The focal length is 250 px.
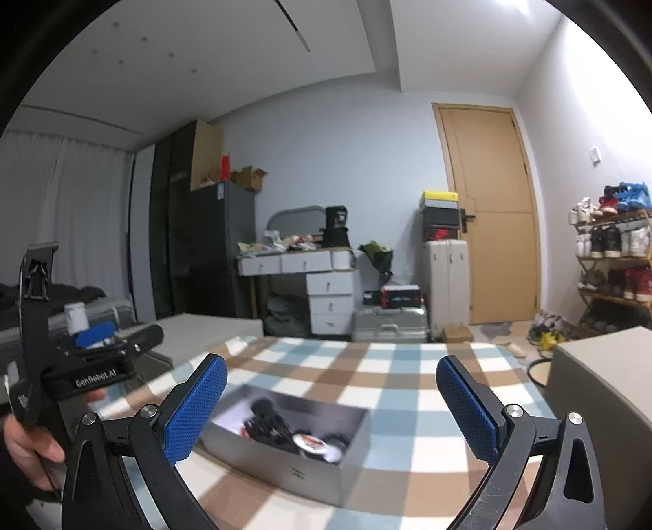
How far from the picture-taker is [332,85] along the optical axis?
2061 millimetres

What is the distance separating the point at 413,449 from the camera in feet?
0.785

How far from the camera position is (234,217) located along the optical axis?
6.733 feet

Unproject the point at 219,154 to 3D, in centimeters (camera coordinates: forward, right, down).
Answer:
(244.3, -131.9, -150.3)

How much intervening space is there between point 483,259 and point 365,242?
3.542ft

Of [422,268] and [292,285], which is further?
[292,285]

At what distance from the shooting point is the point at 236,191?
6.757ft

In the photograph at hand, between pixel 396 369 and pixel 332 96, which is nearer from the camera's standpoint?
pixel 396 369

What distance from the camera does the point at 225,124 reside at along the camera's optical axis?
2.419m

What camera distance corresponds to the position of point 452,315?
5.126 feet

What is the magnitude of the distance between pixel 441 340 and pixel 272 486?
63.16 inches

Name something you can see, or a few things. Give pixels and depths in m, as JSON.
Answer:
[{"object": "round white tin", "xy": [309, 441], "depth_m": 0.238}]

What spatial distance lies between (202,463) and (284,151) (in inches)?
102.36

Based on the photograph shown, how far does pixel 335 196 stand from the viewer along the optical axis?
218.7 centimetres

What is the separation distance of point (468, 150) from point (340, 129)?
4.009 feet

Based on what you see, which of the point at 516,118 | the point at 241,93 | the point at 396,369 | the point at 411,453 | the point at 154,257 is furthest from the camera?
the point at 154,257

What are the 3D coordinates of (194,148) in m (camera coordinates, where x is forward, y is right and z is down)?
(2.051, -1.439, -1.399)

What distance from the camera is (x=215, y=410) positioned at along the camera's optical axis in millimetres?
259
